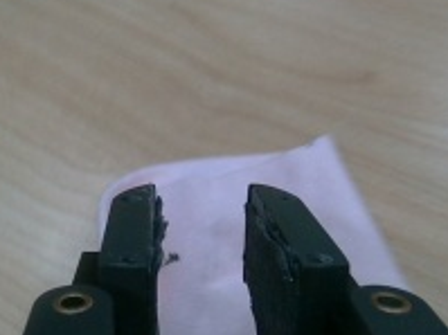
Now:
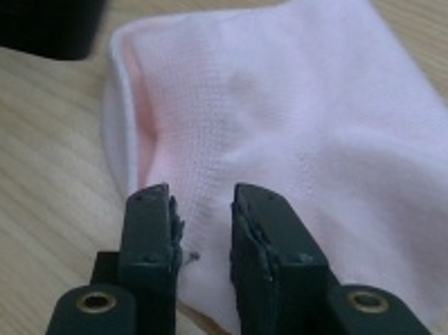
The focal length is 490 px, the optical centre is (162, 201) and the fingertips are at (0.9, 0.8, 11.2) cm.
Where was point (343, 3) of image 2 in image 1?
[319, 164]
